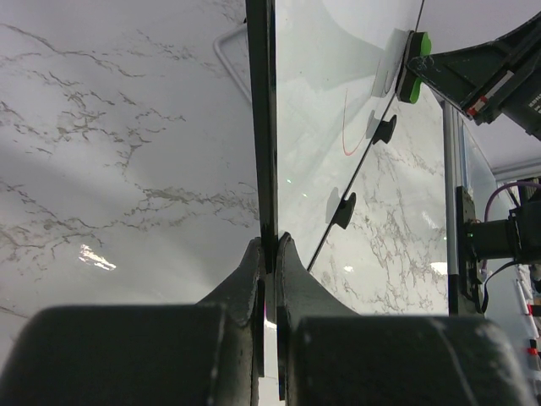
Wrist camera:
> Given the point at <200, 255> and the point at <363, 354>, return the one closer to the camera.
the point at <363, 354>
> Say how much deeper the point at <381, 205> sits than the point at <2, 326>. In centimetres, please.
about 24.9 cm
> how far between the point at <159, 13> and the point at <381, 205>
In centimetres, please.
about 28.5 cm
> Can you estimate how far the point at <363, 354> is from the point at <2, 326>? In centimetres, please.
about 15.4 cm
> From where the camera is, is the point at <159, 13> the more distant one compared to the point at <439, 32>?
no
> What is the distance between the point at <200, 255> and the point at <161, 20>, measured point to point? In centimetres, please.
about 15.0 cm
